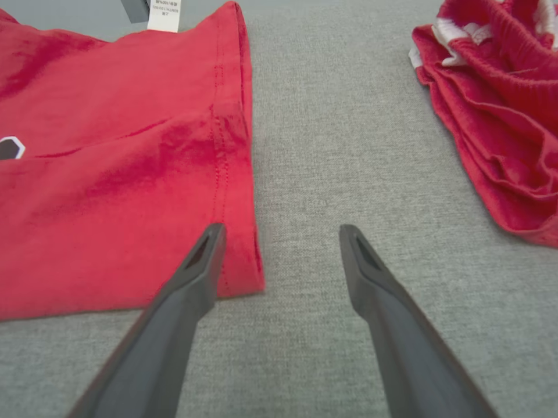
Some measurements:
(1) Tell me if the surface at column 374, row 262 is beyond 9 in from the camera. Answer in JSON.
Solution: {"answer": false}
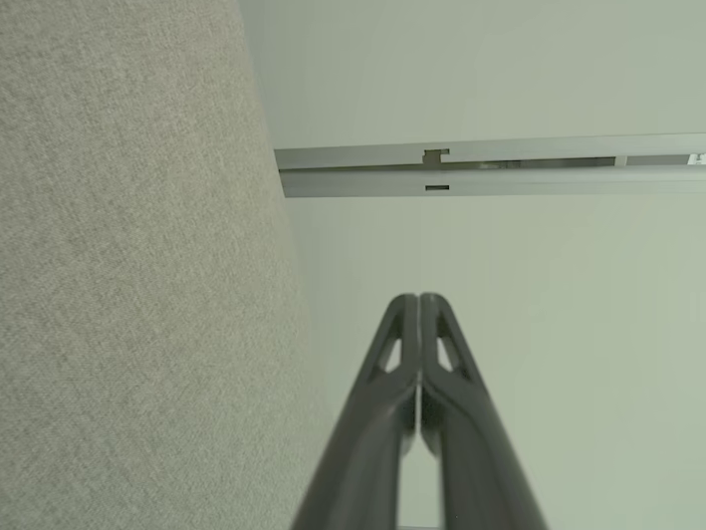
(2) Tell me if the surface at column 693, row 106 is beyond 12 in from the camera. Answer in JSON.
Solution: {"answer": true}
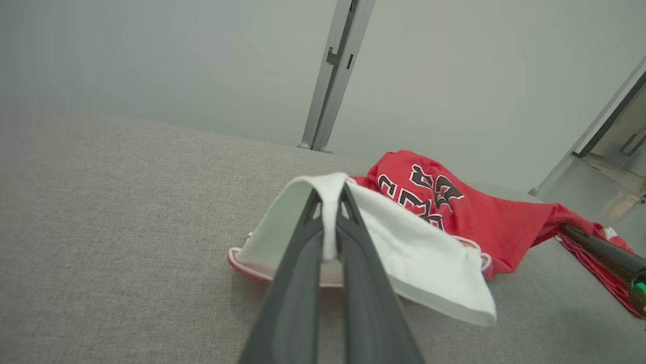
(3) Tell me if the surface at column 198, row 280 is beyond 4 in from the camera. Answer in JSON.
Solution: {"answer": true}
